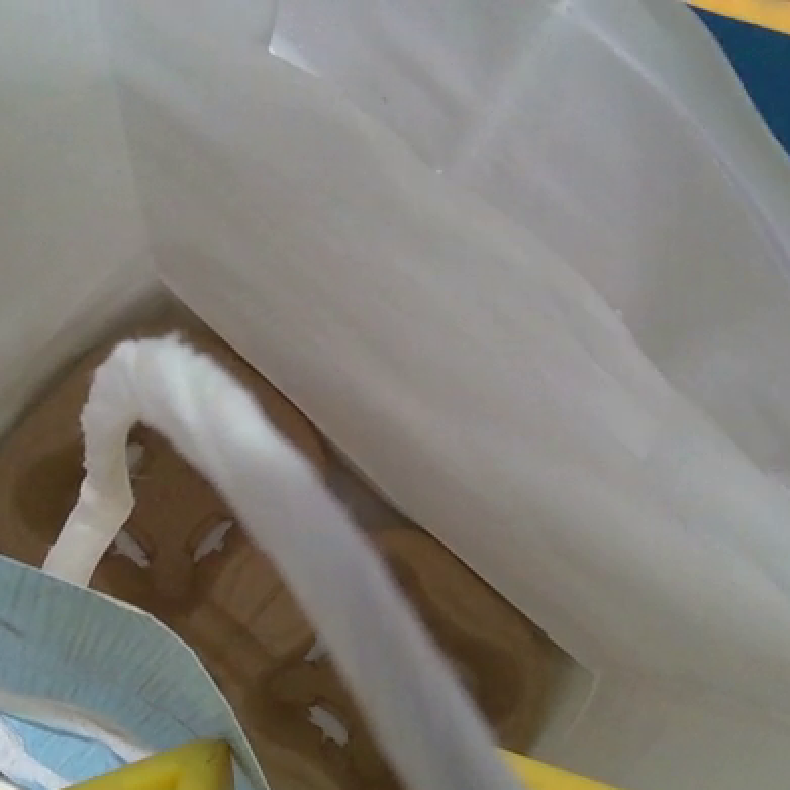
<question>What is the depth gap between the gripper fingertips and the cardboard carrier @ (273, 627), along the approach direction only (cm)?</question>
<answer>17.9</answer>
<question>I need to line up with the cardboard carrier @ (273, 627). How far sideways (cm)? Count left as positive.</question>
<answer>1.9</answer>
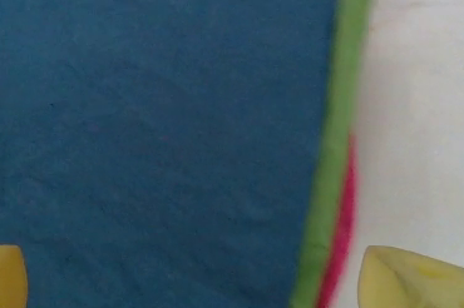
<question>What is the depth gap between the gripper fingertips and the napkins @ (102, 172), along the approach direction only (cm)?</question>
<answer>8.9</answer>
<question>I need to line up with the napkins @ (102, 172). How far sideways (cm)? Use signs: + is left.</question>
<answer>3.5</answer>
